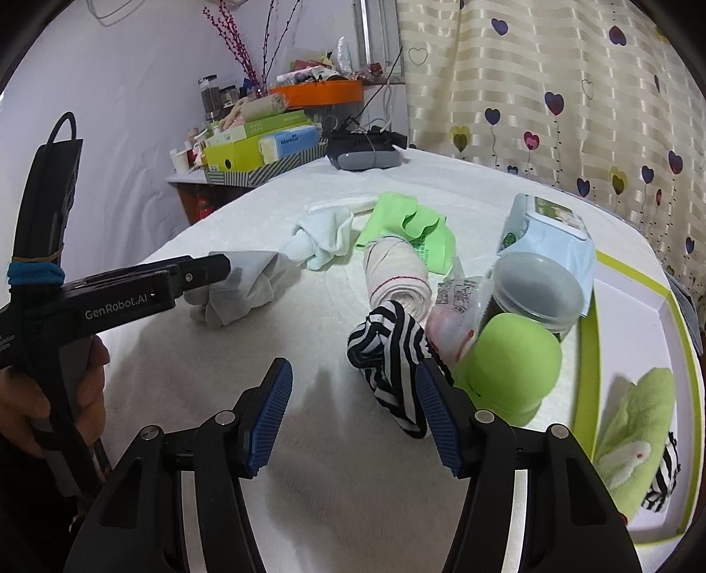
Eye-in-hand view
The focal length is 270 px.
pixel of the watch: Not in frame
the surface at (487,289)–the surface at (247,160) distance: 59.7 cm
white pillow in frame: False
depth to the green jar: 10.6 cm
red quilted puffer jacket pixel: Red quilted puffer jacket not found
camera proximity the surface at (223,464) vs the surface at (219,242): The surface at (223,464)
pixel of the striped sock: (391,356)
